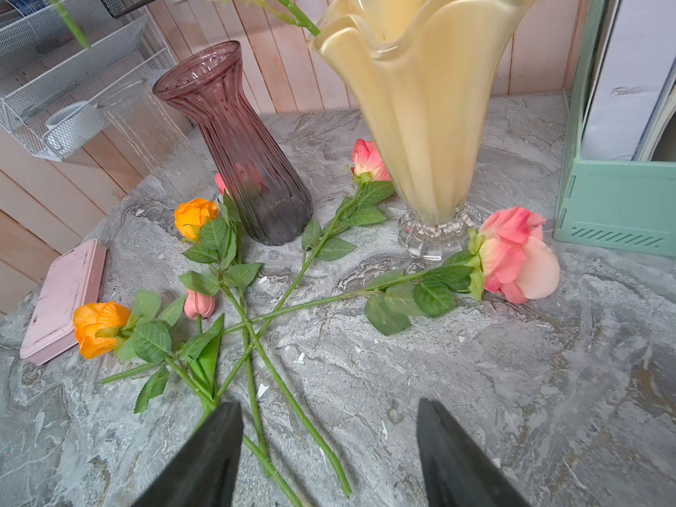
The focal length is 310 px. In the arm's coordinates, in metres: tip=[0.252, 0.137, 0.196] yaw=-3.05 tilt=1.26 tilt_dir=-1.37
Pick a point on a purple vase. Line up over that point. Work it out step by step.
Purple vase: pixel (202, 86)
Spot straight below the gripper: (418, 504)
Gap right in the picture ≈ -0.122 m
Gap up in the picture ≈ 0.267 m
Picture right, in the arm's axes = (cos(yaw), sin(yaw)) = (cos(-3.05), sin(-3.05)) = (-0.996, -0.091)
Picture up, in the arm's axes = (-sin(yaw), cos(yaw)) = (0.091, -0.996)
Move = gap right × picture right + gap up × picture up = -0.122 × (-0.996, -0.091) + 0.267 × (0.091, -0.996) = (0.146, -0.255) m
New position = tip + move = (0.252, 0.137) + (0.146, -0.255) = (0.398, -0.118) m
Length of the move = √(0.146² + (-0.255)²) = 0.294 m
Already lined up (within 0.02 m)? 0.294 ≥ 0.02, so no
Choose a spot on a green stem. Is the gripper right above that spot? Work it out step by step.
Green stem: pixel (276, 377)
Spot straight below the gripper: (418, 504)
Gap right in the picture ≈ -0.117 m
Gap up in the picture ≈ 0.090 m
Picture right, in the arm's axes = (cos(yaw), sin(yaw)) = (cos(-3.05), sin(-3.05)) = (-0.996, -0.091)
Picture up, in the arm's axes = (-sin(yaw), cos(yaw)) = (0.091, -0.996)
Move = gap right × picture right + gap up × picture up = -0.117 × (-0.996, -0.091) + 0.090 × (0.091, -0.996) = (0.125, -0.079) m
New position = tip + move = (0.252, 0.137) + (0.125, -0.079) = (0.377, 0.058) m
Length of the move = √(0.125² + (-0.079)²) = 0.148 m
Lined up (within 0.02 m)? 0.148 ≥ 0.02, so no
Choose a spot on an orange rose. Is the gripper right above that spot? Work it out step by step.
Orange rose: pixel (96, 317)
Spot straight below the gripper: (418, 504)
Gap right in the picture ≈ -0.351 m
Gap up in the picture ≈ 0.170 m
Picture right, in the arm's axes = (cos(yaw), sin(yaw)) = (cos(-3.05), sin(-3.05)) = (-0.996, -0.091)
Picture up, in the arm's axes = (-sin(yaw), cos(yaw)) = (0.091, -0.996)
Move = gap right × picture right + gap up × picture up = -0.351 × (-0.996, -0.091) + 0.170 × (0.091, -0.996) = (0.365, -0.137) m
New position = tip + move = (0.252, 0.137) + (0.365, -0.137) = (0.617, 0.000) m
Length of the move = √(0.365² + (-0.137)²) = 0.390 m
Lined up (within 0.02 m)? 0.390 ≥ 0.02, so no
